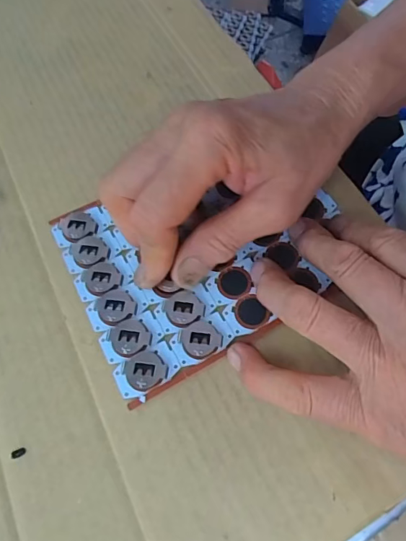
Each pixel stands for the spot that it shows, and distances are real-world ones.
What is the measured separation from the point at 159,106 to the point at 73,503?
228 mm

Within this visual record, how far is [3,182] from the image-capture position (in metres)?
0.271

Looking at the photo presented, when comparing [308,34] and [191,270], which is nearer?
[191,270]

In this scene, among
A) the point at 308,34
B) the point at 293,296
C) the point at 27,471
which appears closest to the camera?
the point at 293,296

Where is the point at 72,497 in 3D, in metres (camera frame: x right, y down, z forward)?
(-0.055, 0.096, 0.202)

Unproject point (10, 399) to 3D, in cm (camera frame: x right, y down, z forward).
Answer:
(-9.0, 6.0, 21.9)

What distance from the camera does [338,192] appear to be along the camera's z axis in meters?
0.254

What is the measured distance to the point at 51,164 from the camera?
0.902ft

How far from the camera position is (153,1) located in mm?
336

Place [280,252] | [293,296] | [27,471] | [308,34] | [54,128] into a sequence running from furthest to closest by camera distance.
[308,34], [54,128], [280,252], [27,471], [293,296]

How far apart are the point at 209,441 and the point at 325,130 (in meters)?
0.154

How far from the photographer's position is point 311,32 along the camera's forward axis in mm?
1330

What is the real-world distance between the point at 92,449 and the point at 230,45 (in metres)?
0.275

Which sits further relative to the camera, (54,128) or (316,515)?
(54,128)

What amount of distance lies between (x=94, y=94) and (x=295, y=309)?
0.695 ft

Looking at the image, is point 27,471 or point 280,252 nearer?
point 27,471

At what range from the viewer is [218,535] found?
0.192 metres

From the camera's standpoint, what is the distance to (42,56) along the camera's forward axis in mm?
315

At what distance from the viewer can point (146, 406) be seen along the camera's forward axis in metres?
0.213

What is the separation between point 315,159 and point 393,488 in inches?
5.85

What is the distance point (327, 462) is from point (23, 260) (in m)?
0.185

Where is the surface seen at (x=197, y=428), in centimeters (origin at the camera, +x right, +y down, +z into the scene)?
(-0.2, 7.1, 21.0)

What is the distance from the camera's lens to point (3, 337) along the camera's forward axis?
0.759ft
